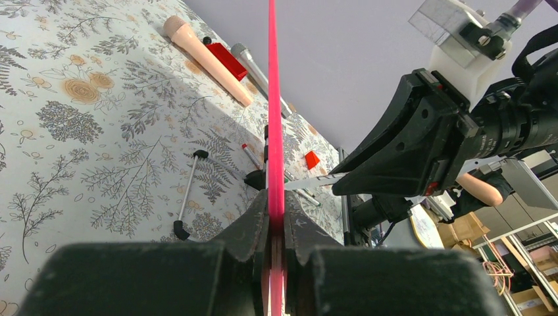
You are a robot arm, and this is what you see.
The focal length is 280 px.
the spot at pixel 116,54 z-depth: 443 mm.
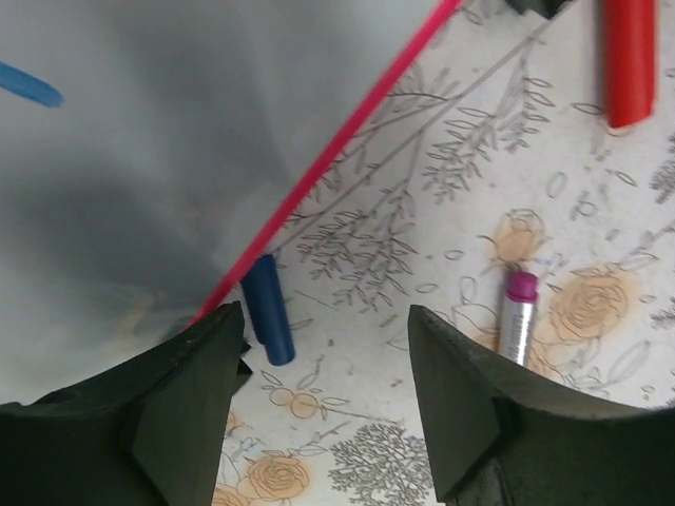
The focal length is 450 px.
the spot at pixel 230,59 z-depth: 138 mm.
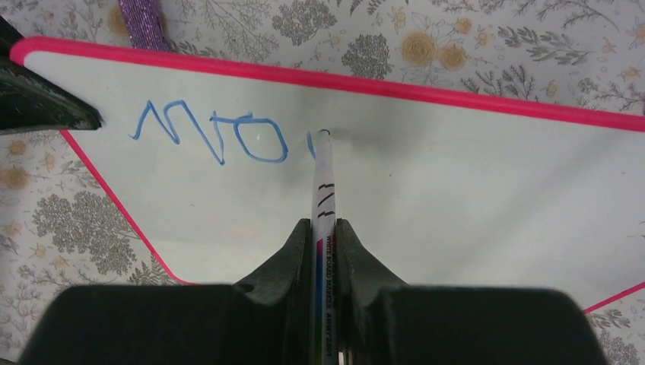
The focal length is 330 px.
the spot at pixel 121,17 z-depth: 398 mm.
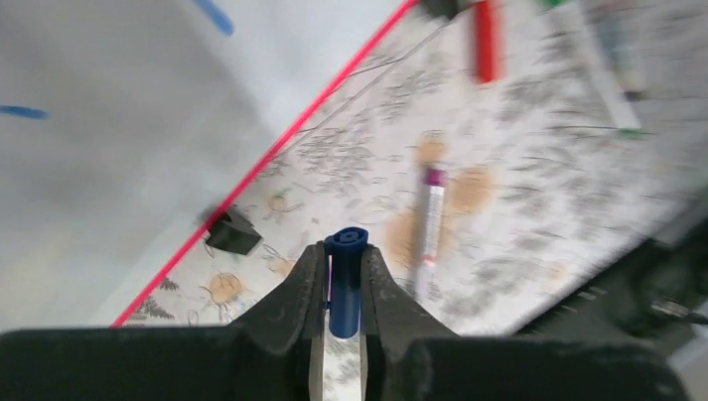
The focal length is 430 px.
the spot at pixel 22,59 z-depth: 97 mm.
